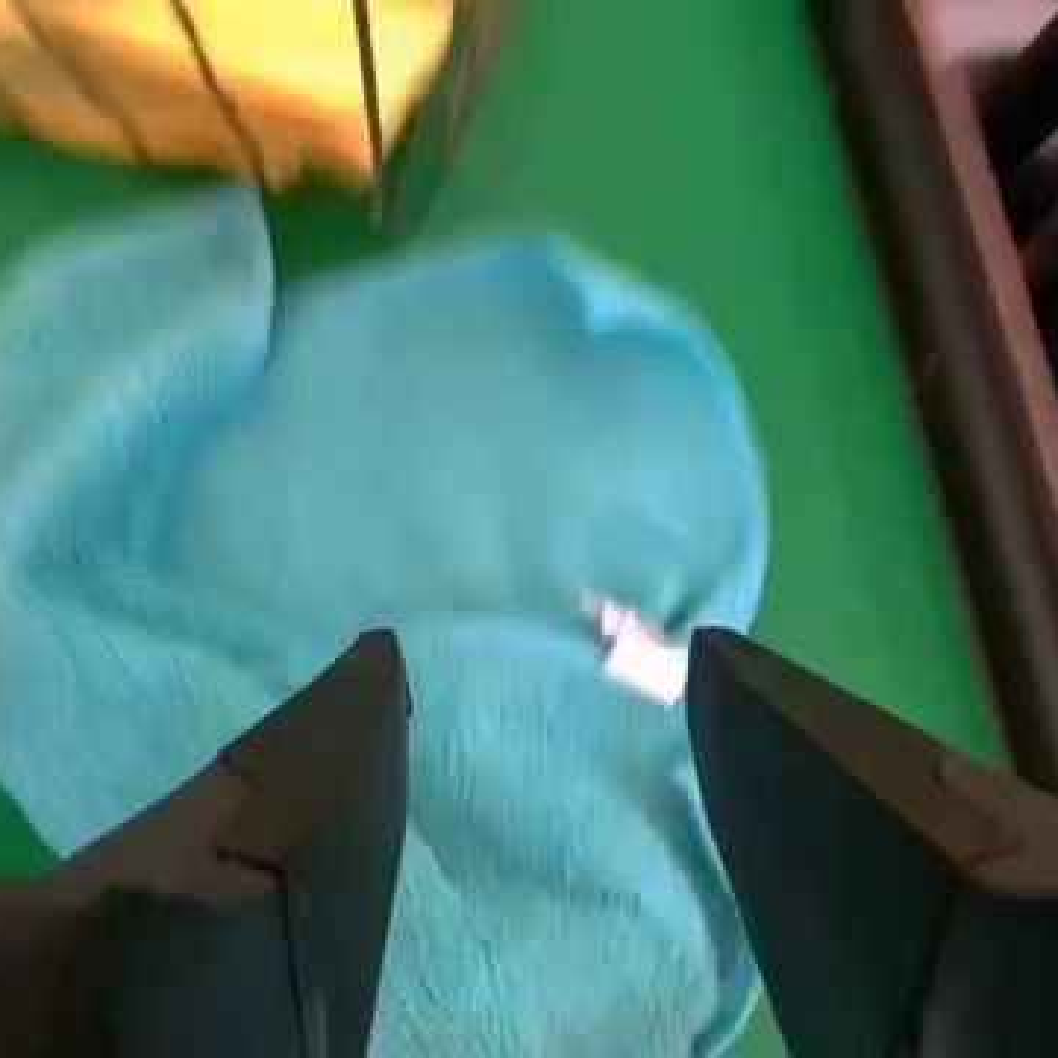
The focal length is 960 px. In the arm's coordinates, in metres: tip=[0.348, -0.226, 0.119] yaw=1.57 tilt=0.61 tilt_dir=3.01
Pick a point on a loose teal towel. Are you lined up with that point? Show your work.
Loose teal towel: at (392, 559)
Going straight down, the gripper lands at: (465, 728)
Gap right in the picture ≈ -0.015 m
Gap up in the picture ≈ 0.040 m
Picture right, in the arm's axes = (cos(yaw), sin(yaw)) = (cos(1.57), sin(1.57)) = (0.001, 1.000)
Picture up, in the arm's axes = (-sin(yaw), cos(yaw)) = (-1.000, 0.001)
Move = gap right * picture right + gap up * picture up = -0.015 * (0.001, 1.000) + 0.040 * (-1.000, 0.001) = (-0.040, -0.015) m
New position = tip + move = (0.348, -0.226) + (-0.040, -0.015) = (0.308, -0.241) m
Length of the move = sqrt((-0.040)^2 + (-0.015)^2) = 0.043 m
Lined up (within 0.02 m)? 0.043 >= 0.02, so no
